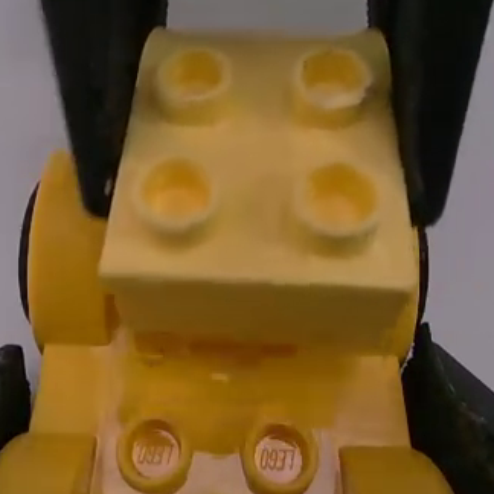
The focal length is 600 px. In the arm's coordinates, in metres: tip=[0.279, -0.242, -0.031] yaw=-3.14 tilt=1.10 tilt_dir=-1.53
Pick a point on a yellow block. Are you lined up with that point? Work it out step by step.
Yellow block: at (259, 224)
Going straight down, the gripper lands at: (203, 381)
Gap right in the image ~ 0.009 m
Gap up in the image ~ 0.005 m
Image right, in the arm's axes = (cos(yaw), sin(yaw)) = (cos(-3.14), sin(-3.14)) = (-1.000, -0.002)
Image up, in the arm's axes = (-sin(yaw), cos(yaw)) = (0.002, -1.000)
Move = gap right * image right + gap up * image up = 0.009 * (-1.000, -0.002) + 0.005 * (0.002, -1.000) = (-0.009, -0.005) m
New position = tip + move = (0.279, -0.242) + (-0.009, -0.005) = (0.270, -0.247) m
Length of the move = sqrt((-0.009)**2 + (-0.005)**2) = 0.010 m
Lined up (within 0.02 m)? 0.010 < 0.02, so yes
